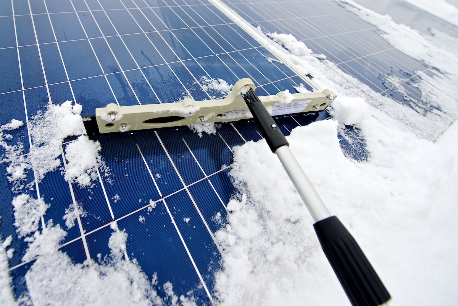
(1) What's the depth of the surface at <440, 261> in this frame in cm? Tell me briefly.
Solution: The surface at <440, 261> sits 40.1 cm from the camera.
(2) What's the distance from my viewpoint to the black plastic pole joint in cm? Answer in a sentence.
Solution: Along the camera's viewing axis, the black plastic pole joint is 37.3 cm out.
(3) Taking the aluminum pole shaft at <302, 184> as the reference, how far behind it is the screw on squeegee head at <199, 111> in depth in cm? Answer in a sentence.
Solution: With the aluminum pole shaft at <302, 184> set to zero depth, the screw on squeegee head at <199, 111> sits at 12.1 cm.
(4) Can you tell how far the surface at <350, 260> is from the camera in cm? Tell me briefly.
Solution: The surface at <350, 260> is at a depth of 25.3 cm.
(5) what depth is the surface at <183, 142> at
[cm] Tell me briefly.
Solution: The depth of the surface at <183, 142> is 44.5 cm.
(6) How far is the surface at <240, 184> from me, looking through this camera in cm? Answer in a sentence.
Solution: The surface at <240, 184> lies at roughly 41.3 cm from the camera.
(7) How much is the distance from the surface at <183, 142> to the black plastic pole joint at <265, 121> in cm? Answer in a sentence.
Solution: Measured point to point, the surface at <183, 142> and the black plastic pole joint at <265, 121> are 15.9 cm apart.
